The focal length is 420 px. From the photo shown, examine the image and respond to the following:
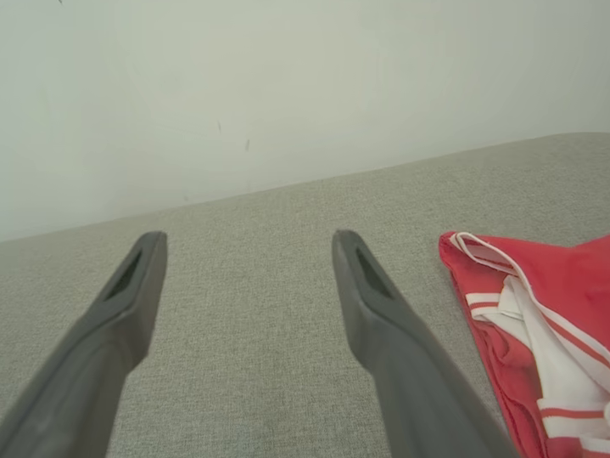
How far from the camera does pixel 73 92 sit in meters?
0.521

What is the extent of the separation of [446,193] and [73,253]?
0.364m

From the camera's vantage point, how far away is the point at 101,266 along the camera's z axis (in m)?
0.374

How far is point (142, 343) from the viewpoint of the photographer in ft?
0.273

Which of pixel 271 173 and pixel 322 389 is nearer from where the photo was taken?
pixel 322 389

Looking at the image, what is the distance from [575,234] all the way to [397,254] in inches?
4.97

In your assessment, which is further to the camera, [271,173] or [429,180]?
[271,173]

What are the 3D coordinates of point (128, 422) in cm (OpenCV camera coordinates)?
(-10.3, 11.3, 24.2)

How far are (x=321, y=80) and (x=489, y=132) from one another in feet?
0.795

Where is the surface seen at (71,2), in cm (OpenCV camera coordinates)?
(-28.3, -27.5, 46.0)

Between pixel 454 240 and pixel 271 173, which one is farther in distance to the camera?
pixel 271 173

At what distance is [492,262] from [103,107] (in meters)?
0.507

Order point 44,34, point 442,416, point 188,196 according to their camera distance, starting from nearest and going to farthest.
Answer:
point 442,416 → point 44,34 → point 188,196

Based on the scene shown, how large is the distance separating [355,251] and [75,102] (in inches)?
22.24

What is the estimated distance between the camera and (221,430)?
23.2 cm

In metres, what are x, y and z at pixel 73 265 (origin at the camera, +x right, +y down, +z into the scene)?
(-0.223, 0.036, 0.386)

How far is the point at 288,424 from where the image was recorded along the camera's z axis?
231 millimetres

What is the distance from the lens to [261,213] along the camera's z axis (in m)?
0.407

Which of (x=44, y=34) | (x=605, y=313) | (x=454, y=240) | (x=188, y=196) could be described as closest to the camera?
(x=605, y=313)

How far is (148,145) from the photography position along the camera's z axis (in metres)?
0.571

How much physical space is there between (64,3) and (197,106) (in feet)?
0.659

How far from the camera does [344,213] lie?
0.380 meters

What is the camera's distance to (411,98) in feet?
1.813
